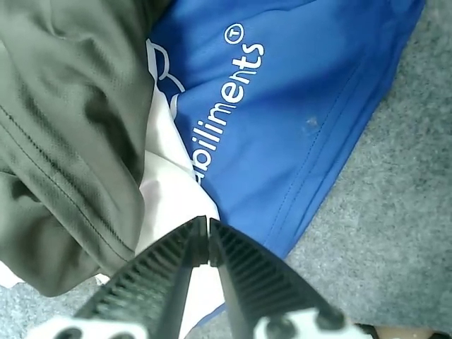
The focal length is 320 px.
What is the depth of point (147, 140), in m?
0.200
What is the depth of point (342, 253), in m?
0.219
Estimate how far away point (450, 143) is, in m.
0.197
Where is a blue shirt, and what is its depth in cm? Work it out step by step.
Pixel: (282, 105)
Opposite edges: (163, 17), (360, 133)
Size in pixels = √((360 − 163)² + (133 − 17)²) = 229 px
Real size ≈ 14.1 cm
Depth = focal length × real size ÷ size in pixels = 320 × 14.1 ÷ 229 = 19.7 cm
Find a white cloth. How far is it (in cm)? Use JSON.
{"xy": [166, 191], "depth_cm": 21.1}
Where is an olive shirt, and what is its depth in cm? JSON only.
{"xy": [57, 126], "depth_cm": 16.7}
